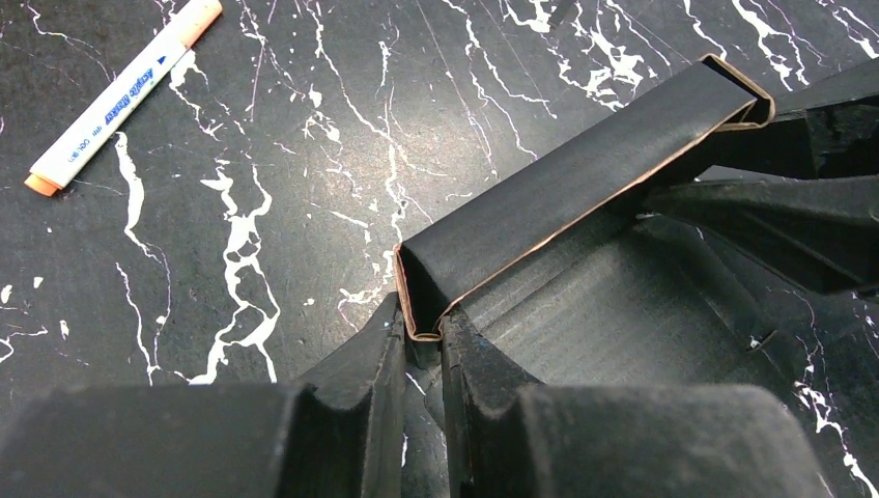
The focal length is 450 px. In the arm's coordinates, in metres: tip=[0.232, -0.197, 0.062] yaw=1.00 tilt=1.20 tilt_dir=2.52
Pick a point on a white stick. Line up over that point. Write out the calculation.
White stick: pixel (68, 155)
Where the gripper would land: (424, 306)
Error right in the picture ≈ -0.150 m
Error up in the picture ≈ 0.070 m
Picture right, in the arm's axes = (cos(yaw), sin(yaw)) = (cos(1.00), sin(1.00)) = (0.540, 0.841)
Picture up, in the arm's axes = (-sin(yaw), cos(yaw)) = (-0.841, 0.540)
Move = error right * picture right + error up * picture up = -0.150 * (0.540, 0.841) + 0.070 * (-0.841, 0.540) = (-0.140, -0.088) m
New position = tip + move = (0.232, -0.197) + (-0.140, -0.088) = (0.092, -0.285) m
Distance to move = sqrt((-0.140)^2 + (-0.088)^2) = 0.165 m
Lined up before the move (within 0.02 m)? 0.165 >= 0.02, so no
